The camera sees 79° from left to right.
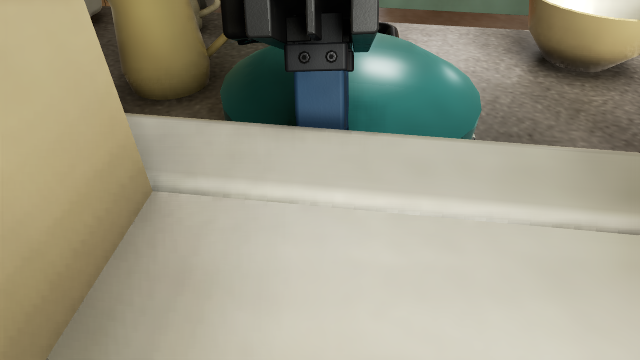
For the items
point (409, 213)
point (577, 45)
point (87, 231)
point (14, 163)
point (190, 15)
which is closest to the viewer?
point (14, 163)

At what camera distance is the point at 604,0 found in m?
0.58

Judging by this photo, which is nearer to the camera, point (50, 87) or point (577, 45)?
point (50, 87)

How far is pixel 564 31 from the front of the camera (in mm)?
496

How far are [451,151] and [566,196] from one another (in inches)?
1.38

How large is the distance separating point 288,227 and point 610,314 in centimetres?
7.6

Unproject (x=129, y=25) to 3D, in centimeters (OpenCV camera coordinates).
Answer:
(-20.1, -16.3, 41.4)

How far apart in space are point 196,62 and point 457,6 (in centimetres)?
141.0

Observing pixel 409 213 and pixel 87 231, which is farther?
pixel 409 213

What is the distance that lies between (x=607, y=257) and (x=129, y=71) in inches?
18.73

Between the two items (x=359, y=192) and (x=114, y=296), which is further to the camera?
(x=359, y=192)

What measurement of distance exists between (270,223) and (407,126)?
0.577 feet

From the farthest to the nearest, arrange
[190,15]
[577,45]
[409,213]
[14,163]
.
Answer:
[577,45] > [190,15] > [409,213] > [14,163]

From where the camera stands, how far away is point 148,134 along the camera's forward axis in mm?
133

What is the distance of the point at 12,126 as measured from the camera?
6.4 cm

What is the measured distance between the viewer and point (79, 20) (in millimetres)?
77

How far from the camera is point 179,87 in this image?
0.46 m

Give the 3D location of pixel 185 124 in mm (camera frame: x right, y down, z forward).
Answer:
(-48, -20, 138)

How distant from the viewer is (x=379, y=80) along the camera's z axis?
28.5 centimetres

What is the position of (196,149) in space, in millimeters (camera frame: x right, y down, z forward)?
(-40, -10, 127)

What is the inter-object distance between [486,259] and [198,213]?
75 mm

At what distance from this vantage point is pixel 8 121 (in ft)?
0.21

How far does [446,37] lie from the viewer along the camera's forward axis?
0.63 m
